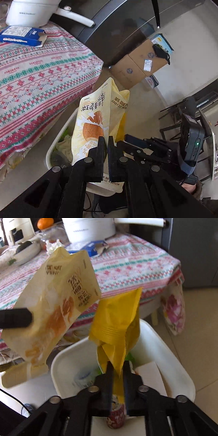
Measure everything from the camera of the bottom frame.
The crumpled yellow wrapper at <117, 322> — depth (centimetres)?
8.5 centimetres
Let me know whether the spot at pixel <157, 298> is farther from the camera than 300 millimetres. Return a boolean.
True
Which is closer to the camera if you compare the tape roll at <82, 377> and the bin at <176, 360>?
The bin
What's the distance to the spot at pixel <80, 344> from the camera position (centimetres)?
24.6 centimetres
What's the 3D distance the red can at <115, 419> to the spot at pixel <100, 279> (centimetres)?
33.4 centimetres
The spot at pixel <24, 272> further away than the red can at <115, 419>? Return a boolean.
True
